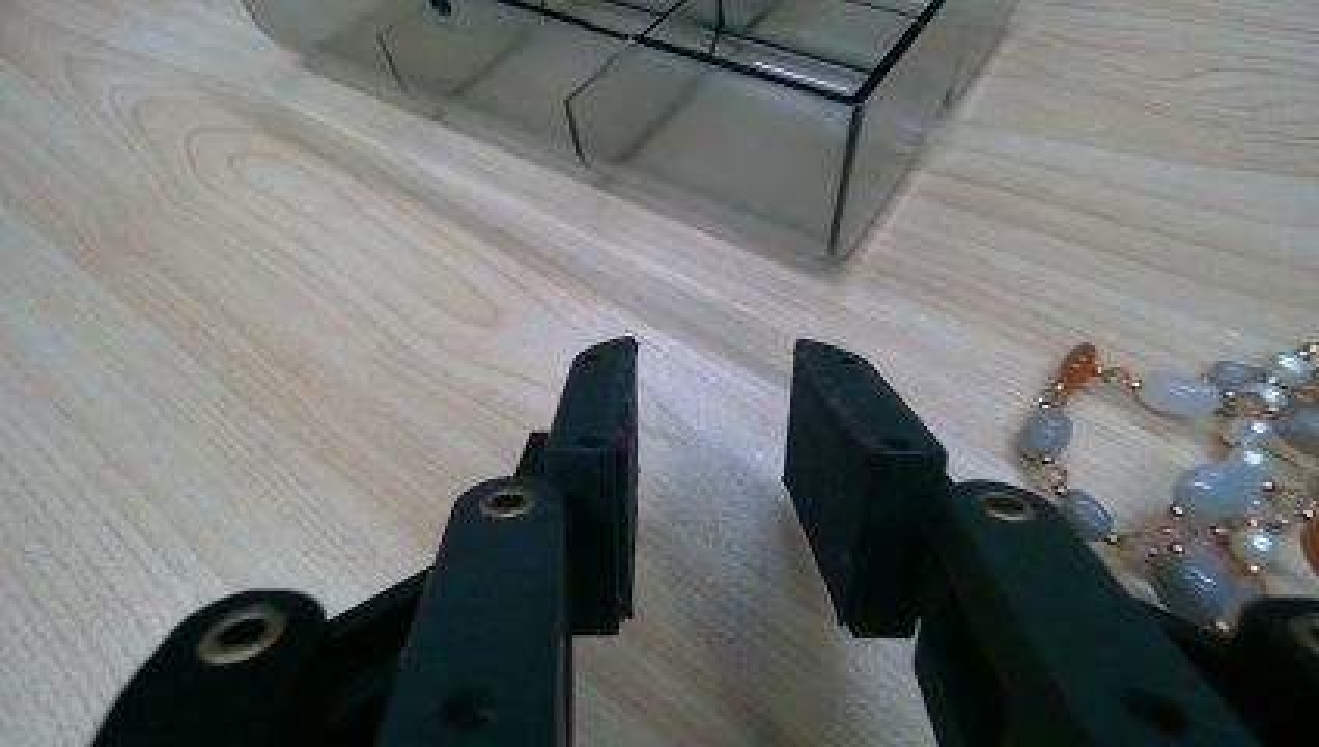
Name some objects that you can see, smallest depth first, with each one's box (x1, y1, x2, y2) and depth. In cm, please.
beaded stone necklace: [1017, 342, 1319, 635], 9.9 cm
clear plastic organizer tray: [246, 0, 1014, 255], 10.9 cm

